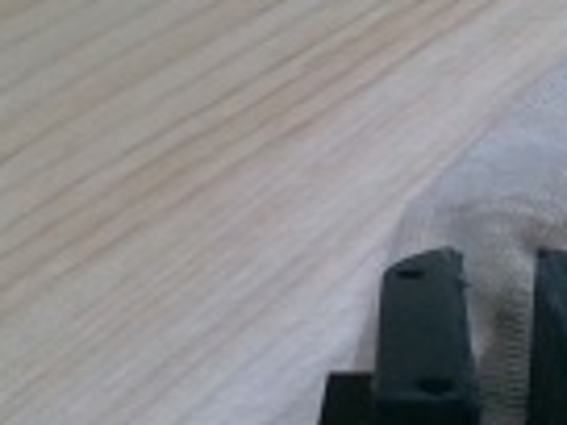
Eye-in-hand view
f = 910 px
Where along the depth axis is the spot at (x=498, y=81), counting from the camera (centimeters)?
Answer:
approx. 14.1 centimeters
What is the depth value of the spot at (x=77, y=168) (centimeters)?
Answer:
approx. 14.7 centimeters
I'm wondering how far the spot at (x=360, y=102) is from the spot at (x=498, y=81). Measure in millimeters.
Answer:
approx. 22 millimeters
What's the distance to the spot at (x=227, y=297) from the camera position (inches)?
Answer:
approx. 5.1 inches
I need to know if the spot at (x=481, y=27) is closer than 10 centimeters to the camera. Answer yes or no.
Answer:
no
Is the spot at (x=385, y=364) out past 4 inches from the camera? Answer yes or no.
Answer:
no
